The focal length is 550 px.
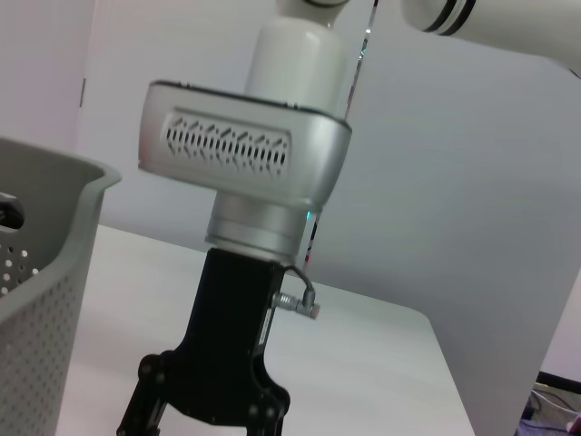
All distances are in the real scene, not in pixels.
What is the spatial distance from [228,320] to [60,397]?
147mm

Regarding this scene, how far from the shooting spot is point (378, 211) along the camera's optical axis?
2.810 ft

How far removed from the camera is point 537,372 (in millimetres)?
862

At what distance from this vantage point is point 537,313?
0.844 m

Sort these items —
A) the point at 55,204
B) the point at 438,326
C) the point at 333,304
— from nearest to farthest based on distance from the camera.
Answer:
the point at 55,204, the point at 333,304, the point at 438,326

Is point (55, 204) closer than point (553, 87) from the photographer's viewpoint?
Yes

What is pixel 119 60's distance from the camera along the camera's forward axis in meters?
0.834

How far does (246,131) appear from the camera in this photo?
0.256m

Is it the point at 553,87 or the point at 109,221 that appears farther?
the point at 109,221

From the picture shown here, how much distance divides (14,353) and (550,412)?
2.501 meters

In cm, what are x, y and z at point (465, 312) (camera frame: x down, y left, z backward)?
(13.9, -27.9, -86.1)

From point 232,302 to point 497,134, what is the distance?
0.641m

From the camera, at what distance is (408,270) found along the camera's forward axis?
34.10 inches

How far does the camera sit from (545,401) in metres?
2.398

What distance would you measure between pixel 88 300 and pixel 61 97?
1.253 feet

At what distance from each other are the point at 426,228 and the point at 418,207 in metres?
0.035

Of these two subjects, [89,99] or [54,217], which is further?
[89,99]

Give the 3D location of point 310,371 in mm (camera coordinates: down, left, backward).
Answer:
(154, -27, -570)

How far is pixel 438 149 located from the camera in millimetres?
824

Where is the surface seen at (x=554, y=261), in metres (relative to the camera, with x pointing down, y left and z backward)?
(0.058, -0.398, -0.824)

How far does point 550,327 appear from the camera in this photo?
846 millimetres

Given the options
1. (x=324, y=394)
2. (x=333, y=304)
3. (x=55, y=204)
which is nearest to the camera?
(x=55, y=204)

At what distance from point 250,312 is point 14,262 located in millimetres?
200
